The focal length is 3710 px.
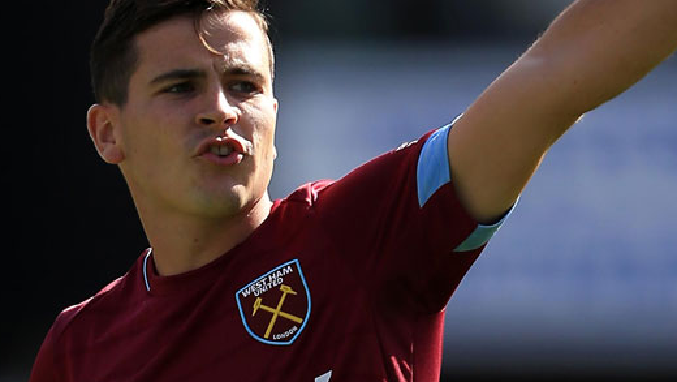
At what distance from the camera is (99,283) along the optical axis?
25.5 metres

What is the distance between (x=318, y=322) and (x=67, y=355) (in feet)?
3.76

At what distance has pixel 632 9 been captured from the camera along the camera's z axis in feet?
22.5

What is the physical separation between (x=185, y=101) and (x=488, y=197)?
48.1 inches

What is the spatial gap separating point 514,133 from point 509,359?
18756mm

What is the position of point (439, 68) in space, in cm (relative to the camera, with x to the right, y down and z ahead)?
(70, -85, 2589)

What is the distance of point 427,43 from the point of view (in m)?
26.4

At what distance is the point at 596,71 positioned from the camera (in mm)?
6901

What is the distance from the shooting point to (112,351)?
852cm

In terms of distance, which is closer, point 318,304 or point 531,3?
point 318,304

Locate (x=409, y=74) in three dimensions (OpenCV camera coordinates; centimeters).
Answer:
(49, -80, 2574)

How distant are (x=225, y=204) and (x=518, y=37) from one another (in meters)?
18.7

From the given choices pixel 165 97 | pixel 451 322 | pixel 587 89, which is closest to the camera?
pixel 587 89

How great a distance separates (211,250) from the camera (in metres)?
8.43

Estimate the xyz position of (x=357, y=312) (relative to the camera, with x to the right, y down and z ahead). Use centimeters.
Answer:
(4, 25, 776)

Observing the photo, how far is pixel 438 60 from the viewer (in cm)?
2601

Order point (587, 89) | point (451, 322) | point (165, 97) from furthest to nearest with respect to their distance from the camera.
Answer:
point (451, 322) > point (165, 97) > point (587, 89)

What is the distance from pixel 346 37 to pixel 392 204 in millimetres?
19375

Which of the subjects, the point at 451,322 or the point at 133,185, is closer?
the point at 133,185

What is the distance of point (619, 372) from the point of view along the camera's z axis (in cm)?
2603

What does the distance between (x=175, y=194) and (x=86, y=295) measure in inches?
680

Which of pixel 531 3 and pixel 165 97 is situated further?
pixel 531 3

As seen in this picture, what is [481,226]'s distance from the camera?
24.3 feet
